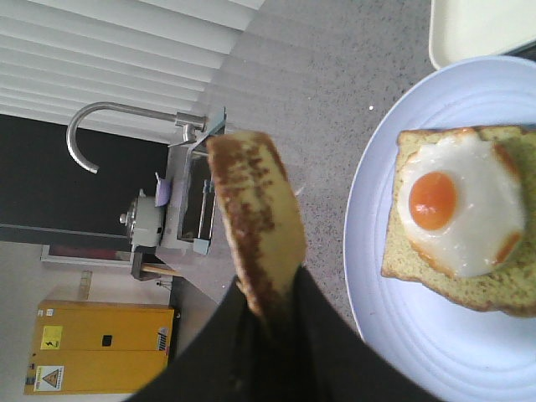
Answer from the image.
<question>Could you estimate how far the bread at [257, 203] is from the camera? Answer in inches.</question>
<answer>Around 3.9 inches.</answer>
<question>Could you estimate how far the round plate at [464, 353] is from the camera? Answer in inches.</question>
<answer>Around 10.4 inches.</answer>
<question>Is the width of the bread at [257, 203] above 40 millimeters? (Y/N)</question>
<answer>N.</answer>
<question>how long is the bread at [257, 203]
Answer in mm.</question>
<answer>Around 49 millimeters.</answer>
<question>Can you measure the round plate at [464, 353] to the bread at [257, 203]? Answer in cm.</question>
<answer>Around 23.2 centimeters.</answer>
